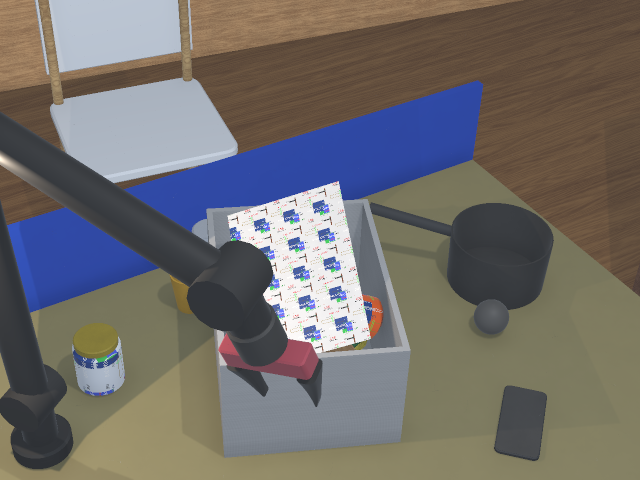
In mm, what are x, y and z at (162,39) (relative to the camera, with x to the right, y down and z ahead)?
(-448, -571, 2989)

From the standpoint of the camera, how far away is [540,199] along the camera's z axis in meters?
3.456

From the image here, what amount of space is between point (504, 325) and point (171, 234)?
0.904 m

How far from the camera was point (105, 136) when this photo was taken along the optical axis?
285.4cm

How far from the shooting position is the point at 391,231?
2240mm

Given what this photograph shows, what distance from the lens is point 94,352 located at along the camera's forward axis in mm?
1788

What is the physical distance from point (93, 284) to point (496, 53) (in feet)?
8.424

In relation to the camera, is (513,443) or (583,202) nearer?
(513,443)

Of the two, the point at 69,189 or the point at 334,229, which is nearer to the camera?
the point at 69,189

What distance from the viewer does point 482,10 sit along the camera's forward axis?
4.502m

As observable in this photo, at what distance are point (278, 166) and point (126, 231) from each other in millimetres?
922

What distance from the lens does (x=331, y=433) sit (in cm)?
175.4

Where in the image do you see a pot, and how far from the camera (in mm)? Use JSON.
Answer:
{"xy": [494, 244], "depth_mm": 2198}

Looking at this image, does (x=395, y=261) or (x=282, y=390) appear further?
(x=395, y=261)

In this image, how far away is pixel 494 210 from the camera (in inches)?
84.45

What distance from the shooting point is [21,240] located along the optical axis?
1927 millimetres

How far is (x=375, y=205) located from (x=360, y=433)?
0.501 metres

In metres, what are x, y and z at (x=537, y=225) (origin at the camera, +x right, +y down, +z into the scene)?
(0.438, -0.029, 2.113)

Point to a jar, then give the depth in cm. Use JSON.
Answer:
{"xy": [98, 359], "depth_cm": 179.8}
